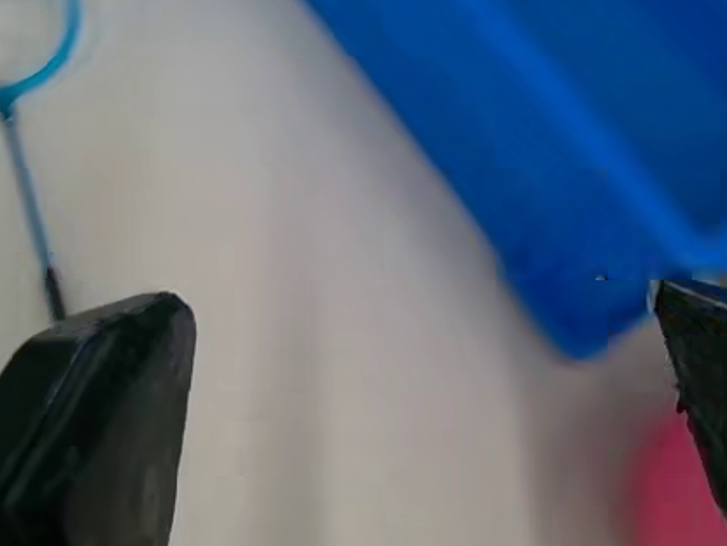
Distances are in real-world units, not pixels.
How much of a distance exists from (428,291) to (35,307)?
13.0 centimetres

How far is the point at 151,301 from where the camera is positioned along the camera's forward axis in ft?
0.28

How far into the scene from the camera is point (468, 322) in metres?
0.24

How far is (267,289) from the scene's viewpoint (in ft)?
0.78

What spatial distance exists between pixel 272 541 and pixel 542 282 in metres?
0.12

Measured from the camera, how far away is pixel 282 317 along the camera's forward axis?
0.23 meters

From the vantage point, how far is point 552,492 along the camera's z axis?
22.3 cm

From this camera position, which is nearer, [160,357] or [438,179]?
[160,357]

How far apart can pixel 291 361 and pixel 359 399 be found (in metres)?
0.03

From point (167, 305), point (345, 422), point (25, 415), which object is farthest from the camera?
point (345, 422)

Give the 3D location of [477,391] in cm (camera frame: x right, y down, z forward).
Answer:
(3.9, 4.0, 23.4)

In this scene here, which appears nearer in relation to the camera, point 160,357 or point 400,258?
point 160,357

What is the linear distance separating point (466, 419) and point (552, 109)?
4.09 inches

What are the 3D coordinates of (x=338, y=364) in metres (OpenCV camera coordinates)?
(-0.008, 0.030, 0.230)

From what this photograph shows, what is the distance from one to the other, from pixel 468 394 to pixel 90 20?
0.664 feet

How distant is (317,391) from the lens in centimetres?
22.6

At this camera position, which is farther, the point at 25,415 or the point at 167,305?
the point at 167,305

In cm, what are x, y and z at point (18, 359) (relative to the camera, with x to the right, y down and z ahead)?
(-3.4, 0.9, 6.9)

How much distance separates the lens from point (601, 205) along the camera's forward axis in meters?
0.20

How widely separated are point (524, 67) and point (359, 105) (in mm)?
91

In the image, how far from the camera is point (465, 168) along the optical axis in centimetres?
25.2

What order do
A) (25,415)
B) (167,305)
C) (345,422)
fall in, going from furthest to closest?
(345,422), (167,305), (25,415)

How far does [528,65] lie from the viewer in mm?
197
